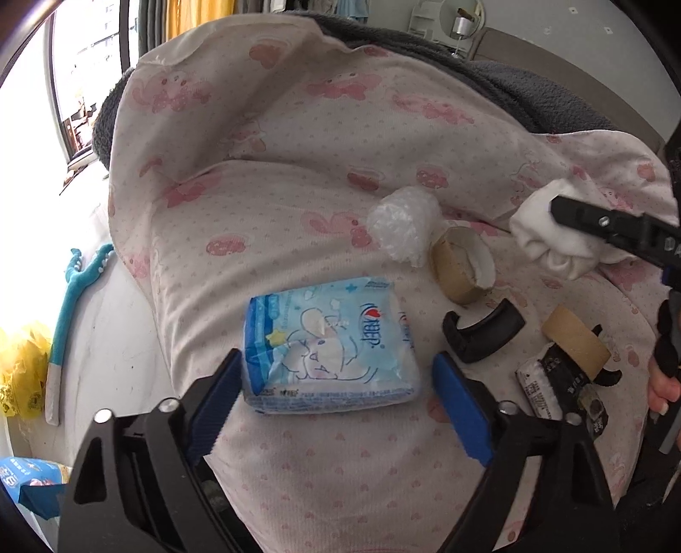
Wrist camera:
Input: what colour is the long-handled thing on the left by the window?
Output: teal blue with a white end
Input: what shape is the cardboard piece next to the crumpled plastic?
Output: a short hollow ring
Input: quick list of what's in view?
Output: A tissue or wipes pack, crumpled plastic, a cardboard ring, a curved black piece, a bunched white cloth and a dark packet on a printed bedspread, with a long-handled tool and packaging off to the left.
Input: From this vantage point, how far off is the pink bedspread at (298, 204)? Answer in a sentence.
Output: Its depth is about 195 mm.
